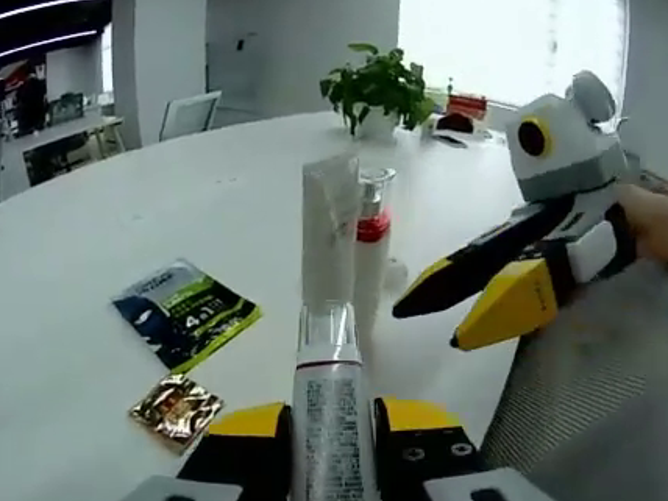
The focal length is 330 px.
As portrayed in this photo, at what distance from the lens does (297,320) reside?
0.334 metres

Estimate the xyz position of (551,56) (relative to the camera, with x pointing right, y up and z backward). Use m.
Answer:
(1.542, 1.356, -1.644)

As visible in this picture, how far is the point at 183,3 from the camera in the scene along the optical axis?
2.056 metres

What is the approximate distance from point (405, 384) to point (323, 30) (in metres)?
2.964

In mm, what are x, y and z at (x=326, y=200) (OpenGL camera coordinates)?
(-4, 28, -181)

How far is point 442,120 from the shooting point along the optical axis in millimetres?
1426

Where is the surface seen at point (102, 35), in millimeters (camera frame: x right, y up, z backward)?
(-3576, 3336, -3317)

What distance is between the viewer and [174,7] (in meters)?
2.005

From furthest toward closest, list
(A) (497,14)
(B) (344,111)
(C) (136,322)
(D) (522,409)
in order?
(A) (497,14) → (B) (344,111) → (C) (136,322) → (D) (522,409)

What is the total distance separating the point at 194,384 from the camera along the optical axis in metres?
0.252

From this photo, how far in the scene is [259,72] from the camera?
2911 mm

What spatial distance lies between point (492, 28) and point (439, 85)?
0.643 m

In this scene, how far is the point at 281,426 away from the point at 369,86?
3.389 feet

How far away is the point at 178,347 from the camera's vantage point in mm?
285

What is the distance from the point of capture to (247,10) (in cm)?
264.8

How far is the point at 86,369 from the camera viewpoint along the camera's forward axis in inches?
9.48

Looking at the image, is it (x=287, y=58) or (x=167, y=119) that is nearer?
(x=167, y=119)

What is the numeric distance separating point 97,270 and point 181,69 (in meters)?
2.792

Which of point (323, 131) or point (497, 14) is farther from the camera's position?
point (497, 14)

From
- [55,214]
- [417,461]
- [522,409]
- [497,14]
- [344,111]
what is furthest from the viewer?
[497,14]

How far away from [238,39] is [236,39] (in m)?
0.022

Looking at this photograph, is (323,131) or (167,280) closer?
(167,280)

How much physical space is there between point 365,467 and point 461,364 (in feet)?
0.781
